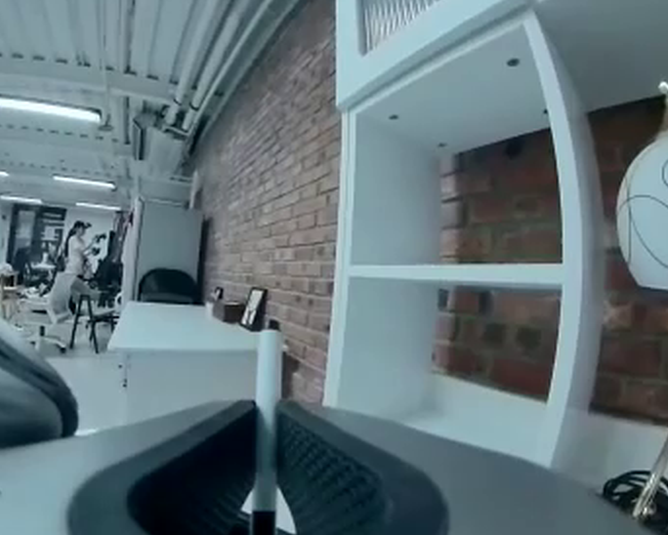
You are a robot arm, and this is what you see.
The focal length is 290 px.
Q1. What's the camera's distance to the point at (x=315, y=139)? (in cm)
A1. about 106.3 centimeters

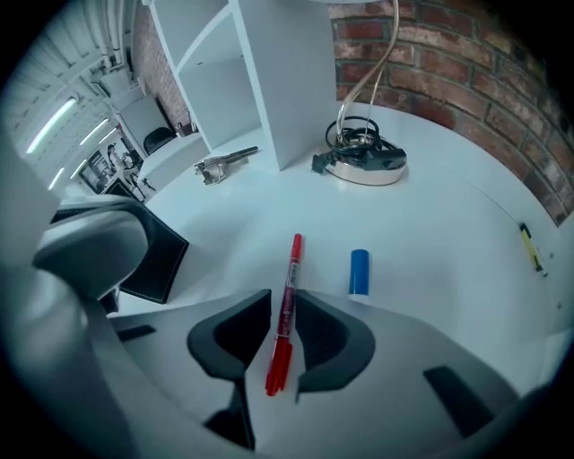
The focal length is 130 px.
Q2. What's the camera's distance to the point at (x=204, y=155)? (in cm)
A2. about 80.3 centimeters

